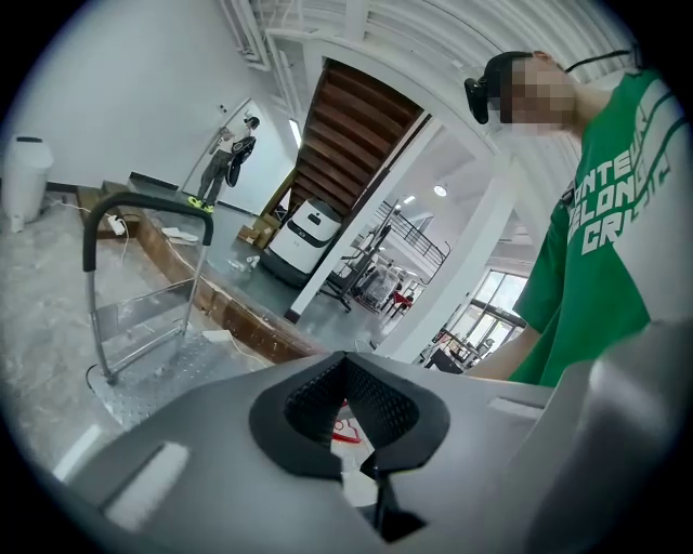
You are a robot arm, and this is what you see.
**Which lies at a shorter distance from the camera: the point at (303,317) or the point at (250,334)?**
the point at (250,334)

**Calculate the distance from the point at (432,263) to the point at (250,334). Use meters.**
about 7.73 m

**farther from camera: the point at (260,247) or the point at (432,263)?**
the point at (432,263)

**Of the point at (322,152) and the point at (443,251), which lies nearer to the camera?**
the point at (322,152)

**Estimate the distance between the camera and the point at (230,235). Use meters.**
about 1.95 m

